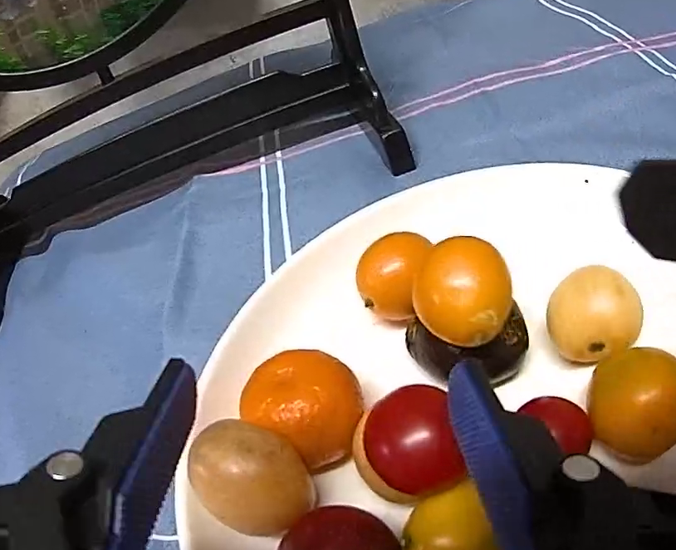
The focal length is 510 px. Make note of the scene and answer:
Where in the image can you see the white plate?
(610, 205)

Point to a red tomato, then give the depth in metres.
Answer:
(413,438), 0.132 metres

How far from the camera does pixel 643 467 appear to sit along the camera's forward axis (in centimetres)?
14.9

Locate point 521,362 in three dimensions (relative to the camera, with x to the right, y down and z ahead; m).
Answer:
(0.071, 0.034, 0.186)

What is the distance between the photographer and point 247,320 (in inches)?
8.50

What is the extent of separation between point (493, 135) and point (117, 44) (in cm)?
26.1

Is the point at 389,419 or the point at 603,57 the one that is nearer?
the point at 389,419

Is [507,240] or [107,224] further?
[107,224]

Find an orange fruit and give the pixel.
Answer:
(462,289)

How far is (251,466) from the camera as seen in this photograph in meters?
0.147

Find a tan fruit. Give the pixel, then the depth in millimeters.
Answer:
[249, 477], 146 millimeters

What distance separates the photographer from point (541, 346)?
0.197 metres

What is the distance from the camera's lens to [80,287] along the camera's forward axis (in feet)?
1.063

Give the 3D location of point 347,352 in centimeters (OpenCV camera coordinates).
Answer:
(0.4, 3.4, 21.9)

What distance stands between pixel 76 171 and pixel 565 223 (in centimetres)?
34.2

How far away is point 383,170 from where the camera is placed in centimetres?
33.5

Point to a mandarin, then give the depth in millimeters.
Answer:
(301, 405), 168 millimeters

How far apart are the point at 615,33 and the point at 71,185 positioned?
1.518 ft

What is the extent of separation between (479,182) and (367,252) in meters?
0.070

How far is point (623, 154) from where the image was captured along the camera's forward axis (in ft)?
0.860

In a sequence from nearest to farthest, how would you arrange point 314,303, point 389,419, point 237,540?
point 389,419 → point 237,540 → point 314,303

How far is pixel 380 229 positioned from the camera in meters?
0.241
